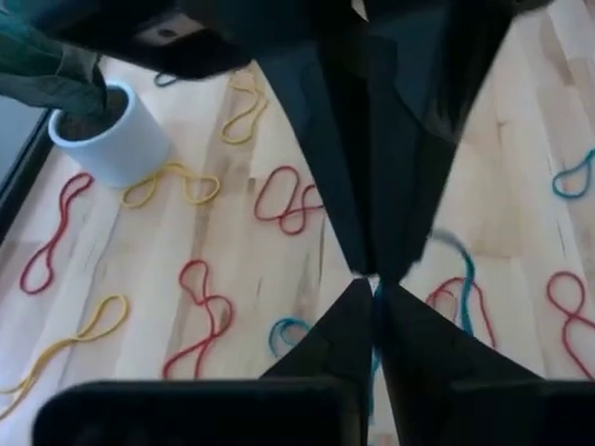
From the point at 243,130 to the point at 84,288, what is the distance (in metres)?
0.234

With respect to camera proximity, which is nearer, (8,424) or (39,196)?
(8,424)

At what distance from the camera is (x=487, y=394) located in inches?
1.70

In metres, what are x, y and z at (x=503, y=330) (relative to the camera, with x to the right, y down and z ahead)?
(0.162, 0.084, 0.298)

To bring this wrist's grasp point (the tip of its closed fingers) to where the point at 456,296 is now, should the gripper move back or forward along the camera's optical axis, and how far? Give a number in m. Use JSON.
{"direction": "forward", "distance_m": 0.213}

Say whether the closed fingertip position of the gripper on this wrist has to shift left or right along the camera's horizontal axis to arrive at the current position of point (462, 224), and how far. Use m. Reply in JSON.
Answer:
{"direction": "right", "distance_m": 0.130}

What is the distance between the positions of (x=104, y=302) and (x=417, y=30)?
402mm

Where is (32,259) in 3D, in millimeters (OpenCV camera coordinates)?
(-275, 39, 447)

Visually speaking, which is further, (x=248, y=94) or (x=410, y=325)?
(x=248, y=94)

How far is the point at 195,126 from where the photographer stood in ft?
1.642

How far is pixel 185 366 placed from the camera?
347 mm

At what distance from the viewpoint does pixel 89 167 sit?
1.469 feet

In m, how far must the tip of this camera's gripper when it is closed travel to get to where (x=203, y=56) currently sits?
0.109

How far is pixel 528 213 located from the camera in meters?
0.343

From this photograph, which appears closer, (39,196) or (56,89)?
(56,89)

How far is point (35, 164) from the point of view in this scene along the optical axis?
51.8 cm

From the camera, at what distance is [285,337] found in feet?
1.113

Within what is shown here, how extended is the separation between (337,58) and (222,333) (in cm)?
30.6

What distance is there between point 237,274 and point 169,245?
0.277ft

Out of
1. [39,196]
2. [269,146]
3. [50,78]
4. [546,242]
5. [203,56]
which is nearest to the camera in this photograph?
[203,56]

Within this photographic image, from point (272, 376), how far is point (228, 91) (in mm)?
505

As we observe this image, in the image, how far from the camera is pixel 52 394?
363 mm

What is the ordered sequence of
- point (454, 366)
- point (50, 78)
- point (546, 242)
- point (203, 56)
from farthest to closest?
point (50, 78), point (546, 242), point (203, 56), point (454, 366)

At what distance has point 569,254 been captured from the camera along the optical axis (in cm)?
31.5

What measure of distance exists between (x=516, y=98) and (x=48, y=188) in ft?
1.780

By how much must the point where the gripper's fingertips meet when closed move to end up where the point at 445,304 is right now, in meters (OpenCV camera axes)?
(0.101, 0.047, 0.213)

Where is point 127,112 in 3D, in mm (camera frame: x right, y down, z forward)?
(-171, -112, 425)
